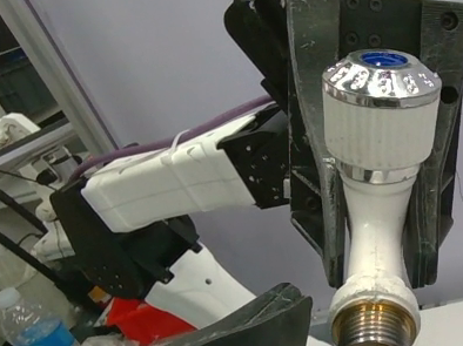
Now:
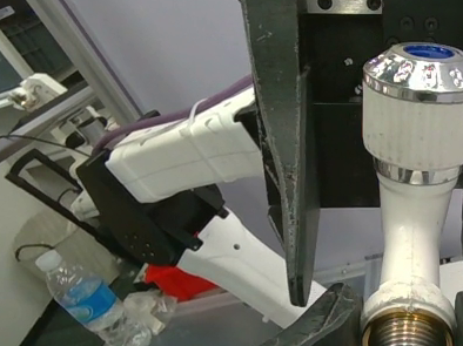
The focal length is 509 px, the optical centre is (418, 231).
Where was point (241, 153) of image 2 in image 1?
[221, 181]
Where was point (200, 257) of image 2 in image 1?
[170, 290]
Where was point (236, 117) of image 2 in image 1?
[219, 145]
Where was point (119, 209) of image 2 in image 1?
[90, 238]
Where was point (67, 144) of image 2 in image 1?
[39, 181]
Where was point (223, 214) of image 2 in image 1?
[197, 248]
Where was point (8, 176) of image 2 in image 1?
out of view
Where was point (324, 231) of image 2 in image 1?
[297, 275]
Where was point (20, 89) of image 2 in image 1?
out of view
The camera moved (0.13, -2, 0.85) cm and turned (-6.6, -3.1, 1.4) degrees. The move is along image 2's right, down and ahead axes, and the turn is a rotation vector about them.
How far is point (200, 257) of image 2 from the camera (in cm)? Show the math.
Match in image 1: (170, 290)
Lens distortion: small
Corrected for the turn = (170, 290) rotated by (6.6, 3.1, -1.4) degrees = (206, 236)
Shift in y = 236 - 257 = -21 px
Pixels from centre = 236 - 231 = 5 px
Depth = (focal length × move down - pixels from centre × move ahead) / shift = (509 × (-2) - 5 × 0.85) / (-21) = (-1018 - 4.25) / (-21) = -1022.25 / (-21) = 48.7 cm
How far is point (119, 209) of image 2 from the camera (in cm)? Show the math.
Match in image 1: (90, 238)
Lens distortion: small
Corrected for the turn = (90, 238) rotated by (6.6, 3.1, -1.4) degrees = (126, 187)
Shift in y = 187 - 209 = -22 px
Pixels from centre = 187 - 231 = -44 px
Depth = (focal length × move down - pixels from centre × move ahead) / shift = (509 × (-2) - (-44) × 0.85) / (-22) = (-1018 - (-37.4)) / (-22) = -980.6 / (-22) = 44.6 cm
